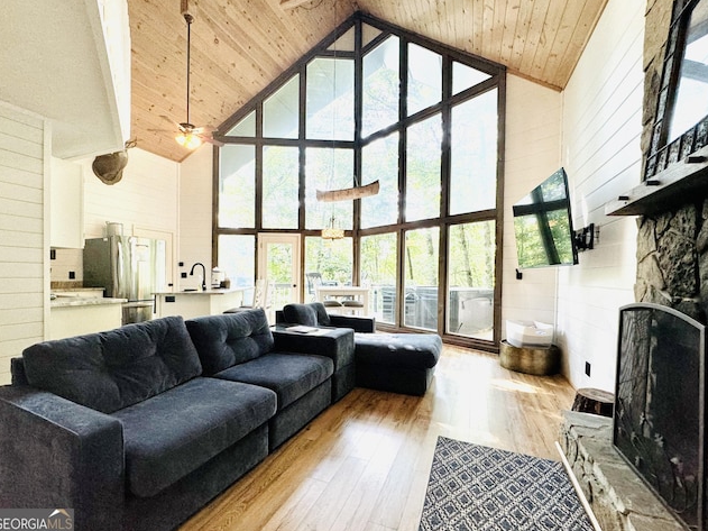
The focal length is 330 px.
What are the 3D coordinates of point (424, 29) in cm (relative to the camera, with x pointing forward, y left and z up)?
(539, -116, 388)

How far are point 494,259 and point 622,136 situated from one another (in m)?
2.52

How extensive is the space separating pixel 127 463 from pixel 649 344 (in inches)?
95.6

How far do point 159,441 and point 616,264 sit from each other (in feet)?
10.6

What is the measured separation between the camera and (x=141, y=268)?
5119mm

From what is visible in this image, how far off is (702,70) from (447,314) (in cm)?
442

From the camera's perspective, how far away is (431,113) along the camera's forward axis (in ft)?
18.7

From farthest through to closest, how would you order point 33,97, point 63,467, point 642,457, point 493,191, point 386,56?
point 386,56, point 493,191, point 33,97, point 642,457, point 63,467

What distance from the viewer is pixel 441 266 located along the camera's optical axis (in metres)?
5.50

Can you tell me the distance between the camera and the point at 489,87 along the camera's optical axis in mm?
4941

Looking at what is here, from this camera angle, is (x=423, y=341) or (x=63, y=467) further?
(x=423, y=341)

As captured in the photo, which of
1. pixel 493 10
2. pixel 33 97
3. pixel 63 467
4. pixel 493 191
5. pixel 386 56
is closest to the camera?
pixel 63 467

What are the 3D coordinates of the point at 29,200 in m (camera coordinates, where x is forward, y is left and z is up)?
(2.81, 2.80, 0.56)

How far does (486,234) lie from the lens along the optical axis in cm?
501

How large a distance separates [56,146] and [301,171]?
420 cm

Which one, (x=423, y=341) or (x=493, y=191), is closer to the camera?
(x=423, y=341)

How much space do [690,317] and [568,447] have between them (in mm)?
1111

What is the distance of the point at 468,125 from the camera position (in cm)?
529

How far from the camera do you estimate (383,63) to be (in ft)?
21.4

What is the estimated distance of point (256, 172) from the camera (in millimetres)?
7031

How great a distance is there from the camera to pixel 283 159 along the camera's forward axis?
23.2 feet

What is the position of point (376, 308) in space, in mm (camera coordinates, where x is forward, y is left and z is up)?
(6622, -454, -862)

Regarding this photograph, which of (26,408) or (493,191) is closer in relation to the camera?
(26,408)
